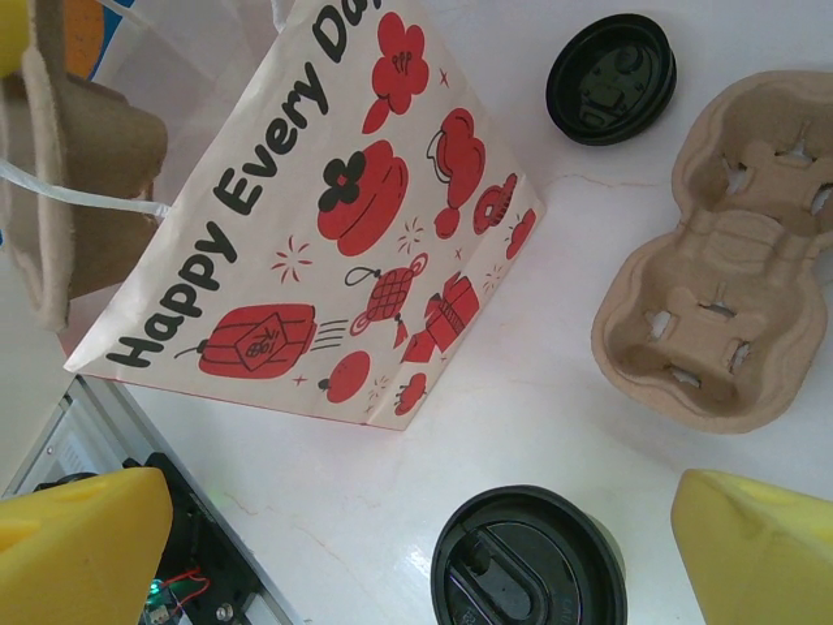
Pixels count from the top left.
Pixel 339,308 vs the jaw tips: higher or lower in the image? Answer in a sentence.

In the image, pixel 339,308 appears higher than the jaw tips.

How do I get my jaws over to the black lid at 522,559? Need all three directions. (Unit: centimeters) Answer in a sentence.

You'd move 4.5 centimetres to the right, 12.3 centimetres down and 8.1 centimetres forward.

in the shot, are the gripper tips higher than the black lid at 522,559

Yes.

